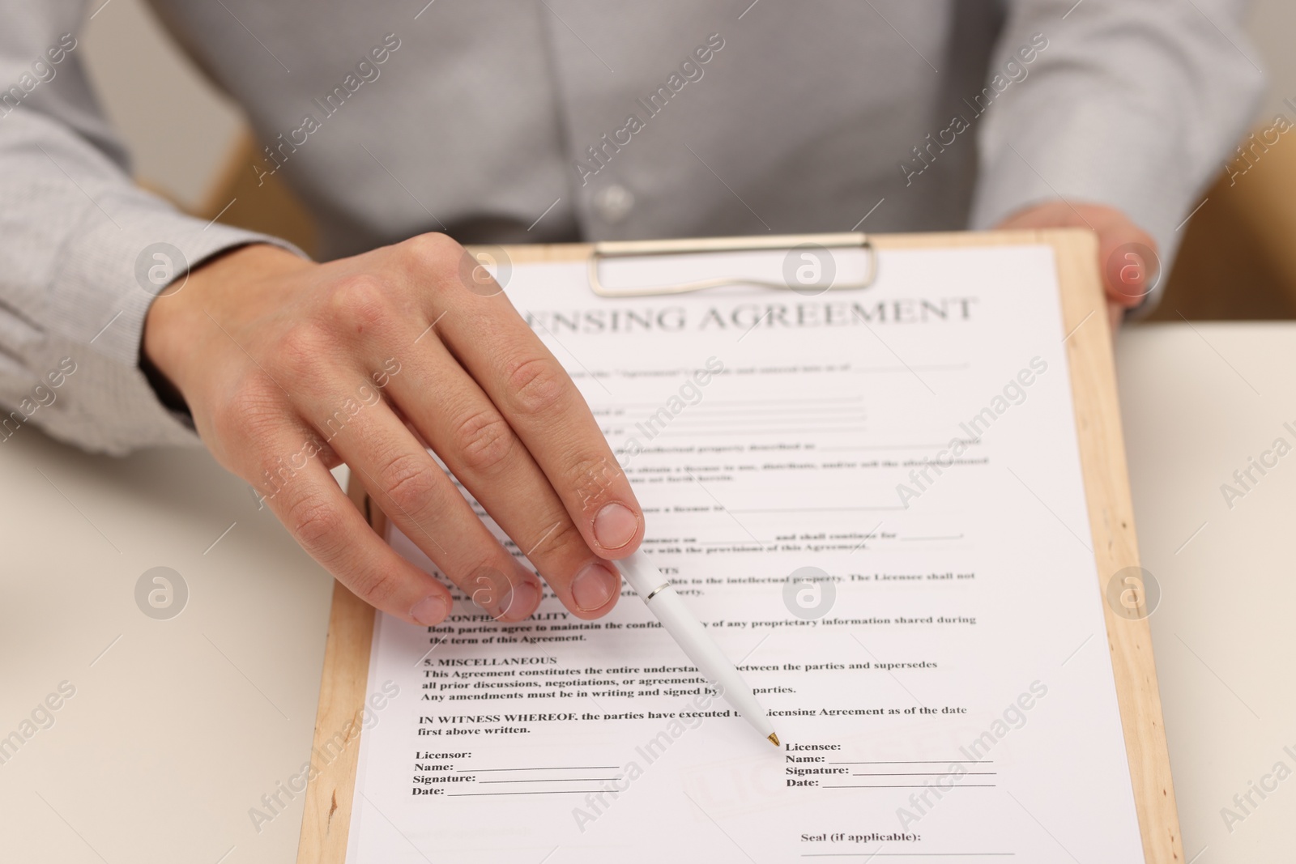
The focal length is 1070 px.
the metal clip on clipboard overall length: 10.0 centimetres
gripper opening for the white pen: 0.8 centimetres
the white pen distance from viewpoint: 29.0 centimetres
the white pen located at (693, 639)–the metal clip on clipboard located at (726, 248) distance: 14.6 centimetres
